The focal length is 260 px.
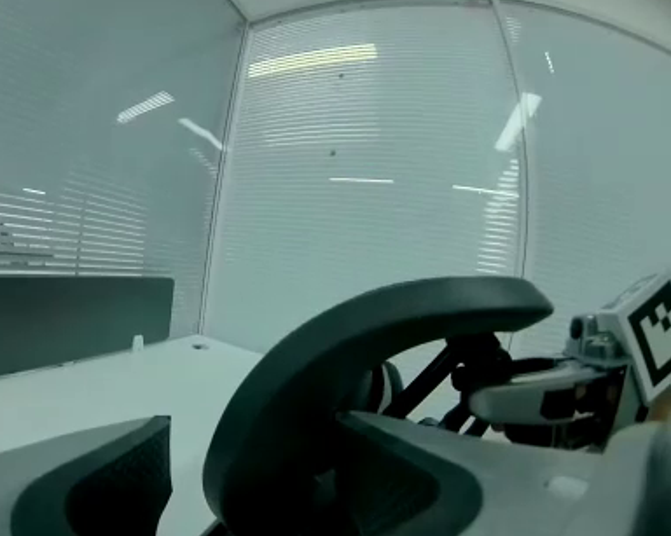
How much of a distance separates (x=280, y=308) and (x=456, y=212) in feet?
2.322

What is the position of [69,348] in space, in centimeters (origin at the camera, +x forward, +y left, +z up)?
(43.8, 67.8, -20.7)

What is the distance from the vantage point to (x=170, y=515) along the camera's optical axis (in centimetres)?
21.3

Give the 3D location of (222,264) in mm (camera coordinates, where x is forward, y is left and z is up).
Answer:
(1037, 468, 20)

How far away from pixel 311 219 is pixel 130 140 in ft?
2.211

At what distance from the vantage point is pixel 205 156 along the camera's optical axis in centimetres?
96.2

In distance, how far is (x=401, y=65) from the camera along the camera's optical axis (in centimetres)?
95.1

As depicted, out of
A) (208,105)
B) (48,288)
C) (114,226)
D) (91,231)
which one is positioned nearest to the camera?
(48,288)

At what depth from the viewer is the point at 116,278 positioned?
588 mm

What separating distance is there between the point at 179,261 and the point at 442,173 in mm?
1005

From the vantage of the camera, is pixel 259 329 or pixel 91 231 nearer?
pixel 91 231

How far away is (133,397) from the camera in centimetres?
43.4

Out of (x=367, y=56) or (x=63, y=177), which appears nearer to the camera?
(x=63, y=177)

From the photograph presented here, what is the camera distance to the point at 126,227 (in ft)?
2.084

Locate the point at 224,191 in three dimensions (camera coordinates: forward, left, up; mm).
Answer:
(1059, 466, 346)

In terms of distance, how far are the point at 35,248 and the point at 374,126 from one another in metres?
1.131

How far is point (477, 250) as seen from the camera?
0.879 metres

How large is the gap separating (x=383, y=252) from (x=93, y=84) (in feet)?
3.385

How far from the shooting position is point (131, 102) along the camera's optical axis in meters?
0.582

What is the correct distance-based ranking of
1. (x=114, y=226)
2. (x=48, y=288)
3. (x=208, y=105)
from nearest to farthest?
(x=48, y=288)
(x=114, y=226)
(x=208, y=105)

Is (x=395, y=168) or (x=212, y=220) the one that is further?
(x=212, y=220)

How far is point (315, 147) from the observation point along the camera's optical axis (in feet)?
3.257

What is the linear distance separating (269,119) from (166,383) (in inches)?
42.52
